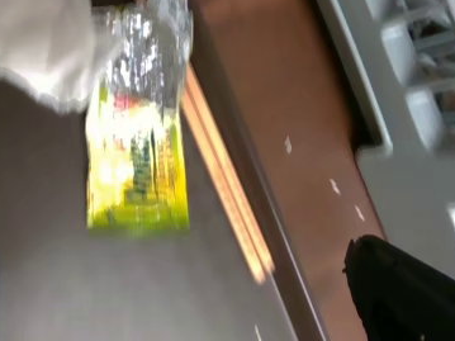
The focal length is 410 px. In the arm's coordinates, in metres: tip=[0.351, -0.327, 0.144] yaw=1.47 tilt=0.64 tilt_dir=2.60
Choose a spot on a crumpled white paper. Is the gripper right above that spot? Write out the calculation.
Crumpled white paper: pixel (19, 0)
Spot straight below the gripper: (94, 201)
Error right in the image ≈ -0.043 m
Error up in the image ≈ 0.103 m
Image right, in the arm's axes = (cos(yaw), sin(yaw)) = (cos(1.47), sin(1.47)) = (0.101, 0.995)
Image up, in the arm's axes = (-sin(yaw), cos(yaw)) = (-0.995, 0.101)
Move = error right * image right + error up * image up = -0.043 * (0.101, 0.995) + 0.103 * (-0.995, 0.101) = (-0.107, -0.032) m
New position = tip + move = (0.351, -0.327) + (-0.107, -0.032) = (0.244, -0.359) m
Distance to move = sqrt((-0.107)^2 + (-0.032)^2) = 0.112 m
Lined up (within 0.02 m)? 0.112 >= 0.02, so no
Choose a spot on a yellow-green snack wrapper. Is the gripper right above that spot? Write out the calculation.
Yellow-green snack wrapper: pixel (138, 132)
Spot straight below the gripper: (94, 201)
Error right in the image ≈ 0.022 m
Error up in the image ≈ 0.038 m
Image right, in the arm's axes = (cos(yaw), sin(yaw)) = (cos(1.47), sin(1.47)) = (0.101, 0.995)
Image up, in the arm's axes = (-sin(yaw), cos(yaw)) = (-0.995, 0.101)
Move = error right * image right + error up * image up = 0.022 * (0.101, 0.995) + 0.038 * (-0.995, 0.101) = (-0.036, 0.026) m
New position = tip + move = (0.351, -0.327) + (-0.036, 0.026) = (0.315, -0.301) m
Distance to move = sqrt((-0.036)^2 + 0.026^2) = 0.044 m
Lined up (within 0.02 m)? 0.044 >= 0.02, so no
